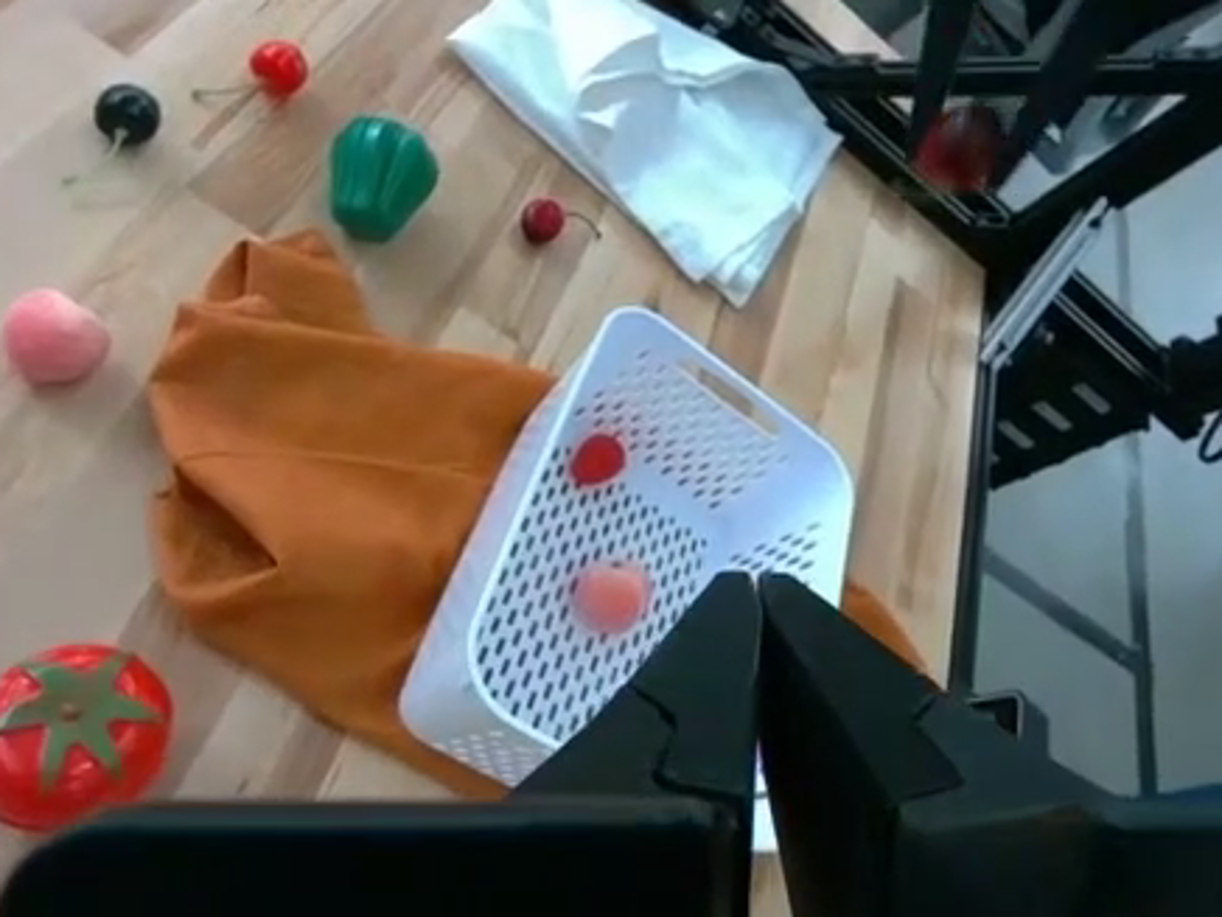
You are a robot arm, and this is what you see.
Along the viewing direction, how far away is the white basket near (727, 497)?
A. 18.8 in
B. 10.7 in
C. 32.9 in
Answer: A
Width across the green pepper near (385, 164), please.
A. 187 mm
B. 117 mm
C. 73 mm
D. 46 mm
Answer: D
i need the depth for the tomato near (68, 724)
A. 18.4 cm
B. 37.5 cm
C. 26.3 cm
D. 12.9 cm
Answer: C
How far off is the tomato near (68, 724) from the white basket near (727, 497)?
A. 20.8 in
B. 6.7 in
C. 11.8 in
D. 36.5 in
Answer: C
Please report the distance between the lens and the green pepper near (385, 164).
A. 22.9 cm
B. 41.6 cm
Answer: B
